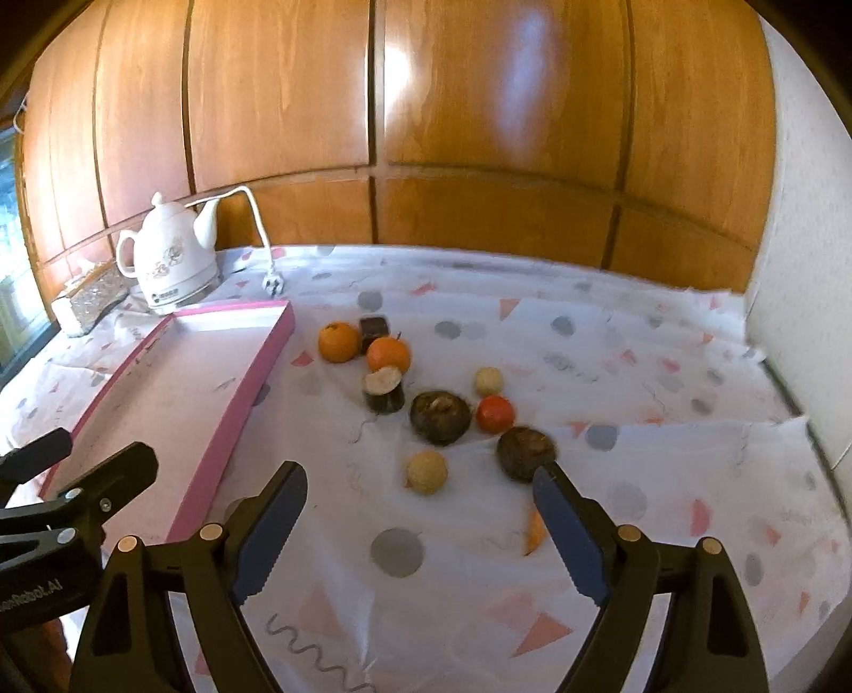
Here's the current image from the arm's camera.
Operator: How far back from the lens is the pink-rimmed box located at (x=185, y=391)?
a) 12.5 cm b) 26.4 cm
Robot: b)
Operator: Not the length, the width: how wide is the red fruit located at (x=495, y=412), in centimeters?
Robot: 3.0 cm
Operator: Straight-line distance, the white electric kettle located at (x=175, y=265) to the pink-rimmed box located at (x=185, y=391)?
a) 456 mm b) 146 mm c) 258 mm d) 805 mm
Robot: c)
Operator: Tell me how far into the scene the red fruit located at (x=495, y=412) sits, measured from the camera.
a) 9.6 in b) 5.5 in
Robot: a)
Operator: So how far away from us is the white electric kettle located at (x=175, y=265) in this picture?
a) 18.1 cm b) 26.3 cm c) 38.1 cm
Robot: c)
